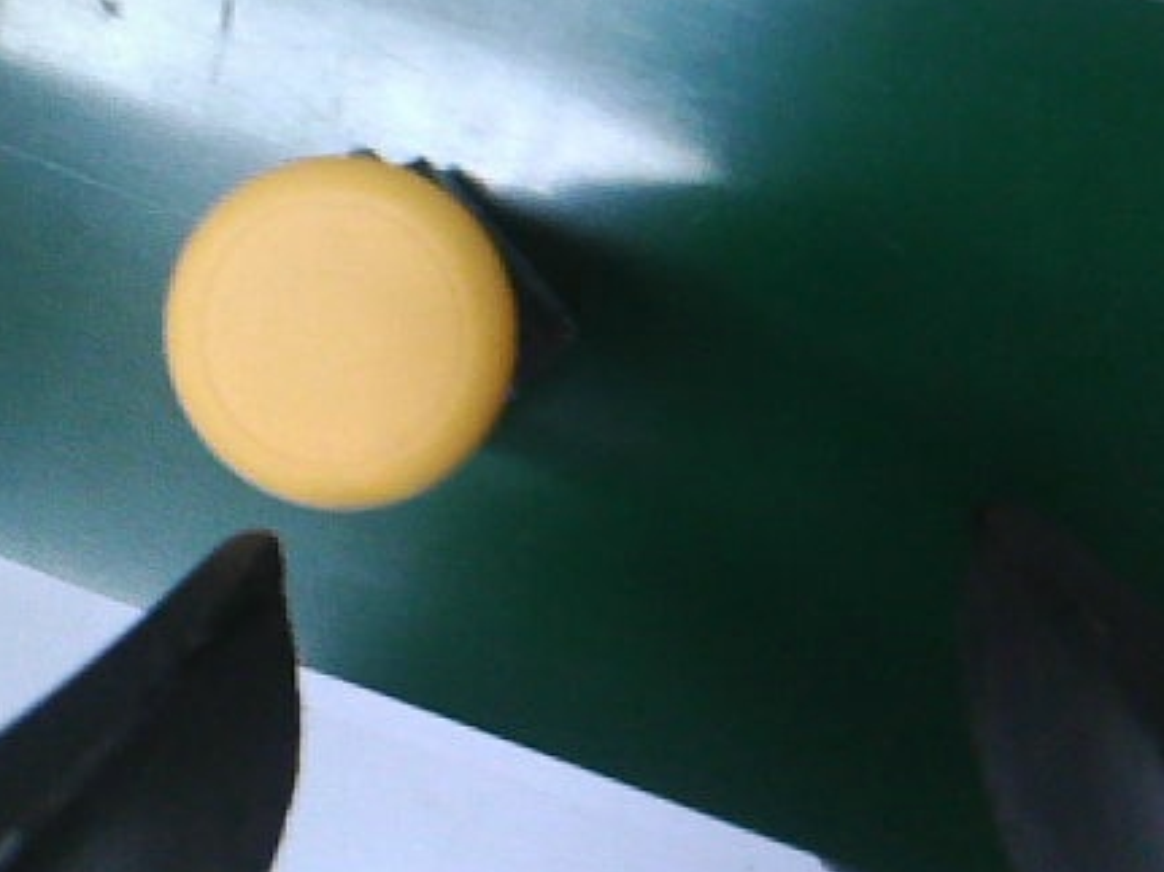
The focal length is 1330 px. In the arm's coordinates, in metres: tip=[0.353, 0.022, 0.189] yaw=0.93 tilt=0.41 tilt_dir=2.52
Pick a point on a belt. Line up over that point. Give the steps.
Belt: pixel (895, 322)
Going straight down, the gripper lands at: (651, 486)
Gap right in the picture ≈ 0.041 m
Gap up in the picture ≈ 0.025 m
Picture right, in the arm's axes = (cos(yaw), sin(yaw)) = (cos(0.93), sin(0.93)) = (0.598, 0.802)
Picture up, in the arm's axes = (-sin(yaw), cos(yaw)) = (-0.802, 0.598)
Move = gap right · picture right + gap up · picture up = 0.041 · (0.598, 0.802) + 0.025 · (-0.802, 0.598) = (0.004, 0.048) m
Goal = tip + move = (0.353, 0.022) + (0.004, 0.048) = (0.357, 0.070) m
Distance to move = √(0.004² + 0.048²) = 0.048 m
Lined up before moving (within 0.02 m)? 0.048 ≥ 0.02, so no
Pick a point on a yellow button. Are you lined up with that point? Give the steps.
Yellow button: pixel (341, 333)
Going straight down, the gripper lands at: (651, 486)
Gap right in the picture ≈ -0.032 m
Gap up in the picture ≈ 0.026 m
Picture right, in the arm's axes = (cos(yaw), sin(yaw)) = (cos(0.93), sin(0.93)) = (0.598, 0.802)
Picture up, in the arm's axes = (-sin(yaw), cos(yaw)) = (-0.802, 0.598)
Move = gap right · picture right + gap up · picture up = -0.032 · (0.598, 0.802) + 0.026 · (-0.802, 0.598) = (-0.040, -0.010) m
Goal = tip + move = (0.353, 0.022) + (-0.040, -0.010) = (0.313, 0.012) m
Distance to move = √((-0.040)² + (-0.010)²) = 0.041 m
Lined up (within 0.02 m)? 0.041 ≥ 0.02, so no
